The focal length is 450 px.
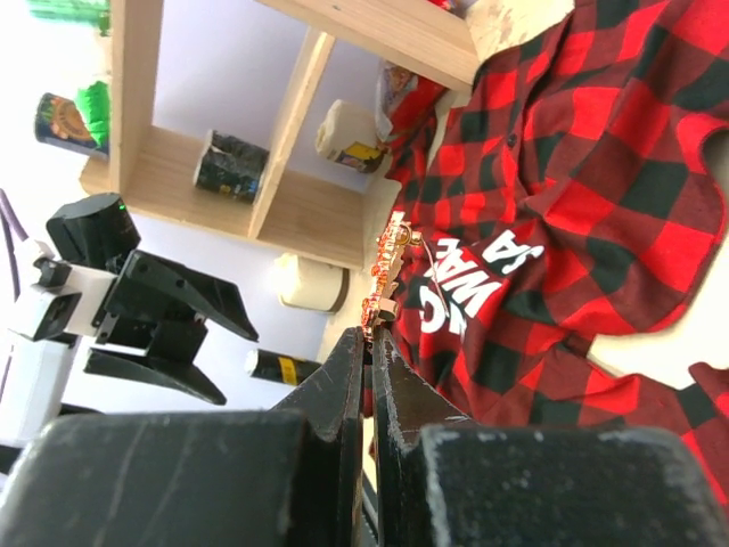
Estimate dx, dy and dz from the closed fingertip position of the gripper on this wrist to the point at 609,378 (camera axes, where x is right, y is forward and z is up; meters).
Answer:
(0.162, 0.152, -0.049)

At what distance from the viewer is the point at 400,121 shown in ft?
2.417

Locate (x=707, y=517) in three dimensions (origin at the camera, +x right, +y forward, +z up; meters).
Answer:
(0.022, 0.030, -0.016)

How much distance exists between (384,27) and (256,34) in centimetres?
42.7

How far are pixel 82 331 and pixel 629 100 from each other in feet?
1.558

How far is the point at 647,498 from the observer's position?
0.030 meters

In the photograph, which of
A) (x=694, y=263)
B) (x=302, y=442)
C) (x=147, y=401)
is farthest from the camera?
(x=147, y=401)

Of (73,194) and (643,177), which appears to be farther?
(73,194)

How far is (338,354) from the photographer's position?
111mm

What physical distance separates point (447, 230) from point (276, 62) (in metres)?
0.540

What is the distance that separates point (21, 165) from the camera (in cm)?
75.4

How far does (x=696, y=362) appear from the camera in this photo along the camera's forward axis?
0.793ft

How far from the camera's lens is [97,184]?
2.139 feet

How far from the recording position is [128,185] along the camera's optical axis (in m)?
0.702

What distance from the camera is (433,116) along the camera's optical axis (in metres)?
0.689

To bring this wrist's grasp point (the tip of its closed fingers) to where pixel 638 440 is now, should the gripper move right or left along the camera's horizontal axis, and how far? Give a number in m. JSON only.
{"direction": "right", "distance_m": 0.021}

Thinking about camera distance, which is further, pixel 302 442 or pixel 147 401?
pixel 147 401

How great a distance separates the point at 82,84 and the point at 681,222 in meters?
0.674

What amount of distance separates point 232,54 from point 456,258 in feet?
2.244

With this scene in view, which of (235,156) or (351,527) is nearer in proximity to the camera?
(351,527)

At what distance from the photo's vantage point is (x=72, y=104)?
0.637m

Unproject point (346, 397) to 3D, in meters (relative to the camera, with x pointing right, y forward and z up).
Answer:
(-0.005, 0.085, -0.022)

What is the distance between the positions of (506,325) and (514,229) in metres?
0.094

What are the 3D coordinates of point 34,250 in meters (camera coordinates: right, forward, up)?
(-0.273, 0.357, 0.024)

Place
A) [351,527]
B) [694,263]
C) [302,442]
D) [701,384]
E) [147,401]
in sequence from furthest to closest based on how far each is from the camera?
[147,401] → [694,263] → [701,384] → [351,527] → [302,442]

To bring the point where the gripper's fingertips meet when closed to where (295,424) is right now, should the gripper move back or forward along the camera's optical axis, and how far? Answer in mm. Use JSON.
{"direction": "back", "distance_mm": 115}

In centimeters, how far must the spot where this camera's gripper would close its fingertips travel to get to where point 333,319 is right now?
80.0
